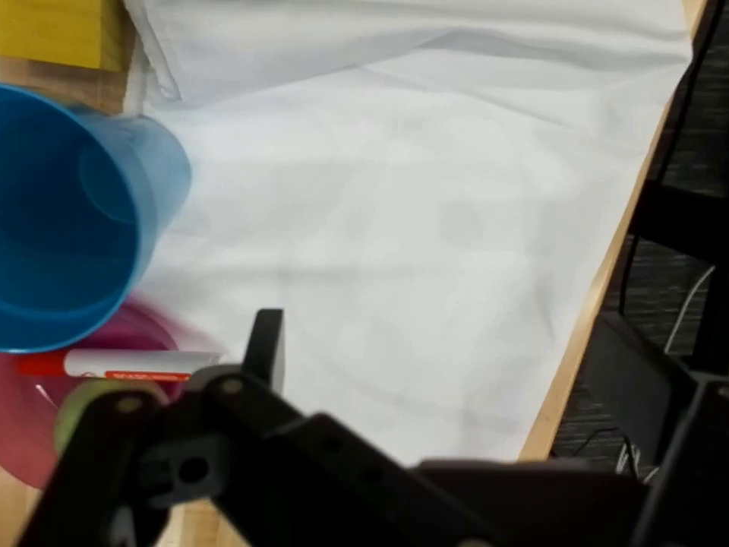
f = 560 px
**Question:** Who's farther from the camera here, the blue cup @ 10,213 or the red-capped marker @ 131,364?
**Answer:** The red-capped marker

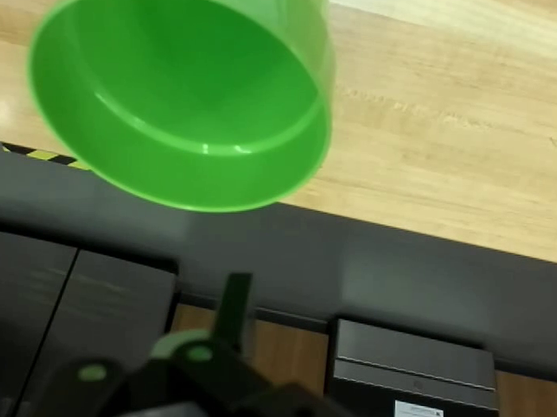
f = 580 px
**Question:** Who's farther from the camera here, the spot at pixel 395,388 or the green cup @ 183,68?
**Answer:** The spot at pixel 395,388

